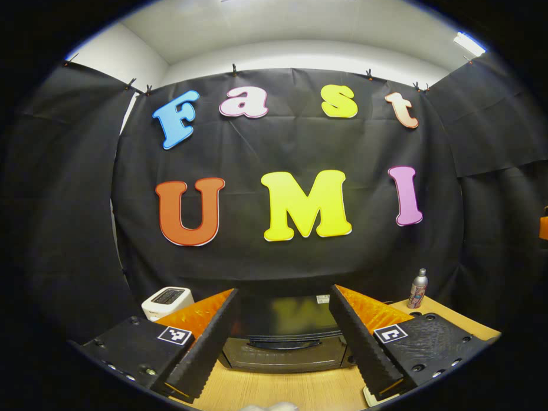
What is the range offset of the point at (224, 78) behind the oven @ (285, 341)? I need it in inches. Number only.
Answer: 21.6
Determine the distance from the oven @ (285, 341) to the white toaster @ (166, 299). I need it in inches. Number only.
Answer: 16.2
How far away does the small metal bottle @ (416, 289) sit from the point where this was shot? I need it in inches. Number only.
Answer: 17.8
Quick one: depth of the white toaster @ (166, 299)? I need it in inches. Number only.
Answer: 17.7
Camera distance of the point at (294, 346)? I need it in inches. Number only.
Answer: 9.5
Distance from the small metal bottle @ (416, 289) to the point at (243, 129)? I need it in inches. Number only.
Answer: 39.4
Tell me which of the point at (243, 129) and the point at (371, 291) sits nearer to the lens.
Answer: point at (371, 291)
